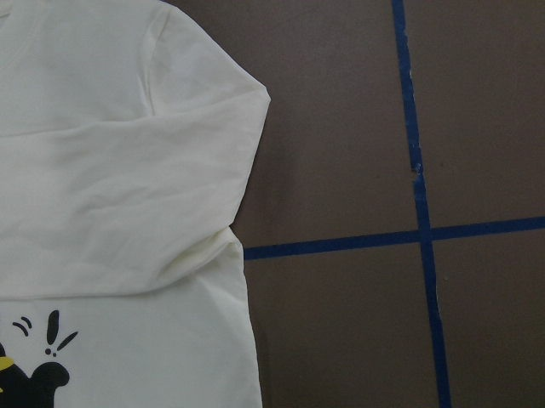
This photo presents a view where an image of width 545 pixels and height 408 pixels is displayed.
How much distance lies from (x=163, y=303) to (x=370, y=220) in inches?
7.04

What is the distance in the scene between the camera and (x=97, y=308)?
30.6 cm

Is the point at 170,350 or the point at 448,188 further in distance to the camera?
the point at 448,188

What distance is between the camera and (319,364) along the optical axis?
0.316 metres

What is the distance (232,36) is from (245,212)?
148 mm

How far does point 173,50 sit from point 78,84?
0.271 ft

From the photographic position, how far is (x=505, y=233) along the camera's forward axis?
329 millimetres

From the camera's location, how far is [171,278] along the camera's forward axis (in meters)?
0.307

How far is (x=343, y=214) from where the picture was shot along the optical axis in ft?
1.067

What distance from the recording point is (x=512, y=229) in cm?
32.9

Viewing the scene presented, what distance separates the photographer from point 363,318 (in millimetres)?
320

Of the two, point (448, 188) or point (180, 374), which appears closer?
point (180, 374)

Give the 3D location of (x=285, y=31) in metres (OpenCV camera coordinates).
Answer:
(0.010, -0.146, 0.334)

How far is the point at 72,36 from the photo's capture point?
32.7cm

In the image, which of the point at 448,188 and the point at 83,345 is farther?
the point at 448,188

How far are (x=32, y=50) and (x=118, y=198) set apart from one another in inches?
5.70

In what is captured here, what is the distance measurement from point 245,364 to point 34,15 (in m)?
0.335

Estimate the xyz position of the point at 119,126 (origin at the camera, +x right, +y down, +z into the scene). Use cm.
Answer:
(-12.6, -6.3, 32.3)

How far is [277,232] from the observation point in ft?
1.060

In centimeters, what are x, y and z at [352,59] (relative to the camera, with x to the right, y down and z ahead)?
(6.7, -12.2, 33.4)

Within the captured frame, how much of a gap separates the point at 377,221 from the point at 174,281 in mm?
171
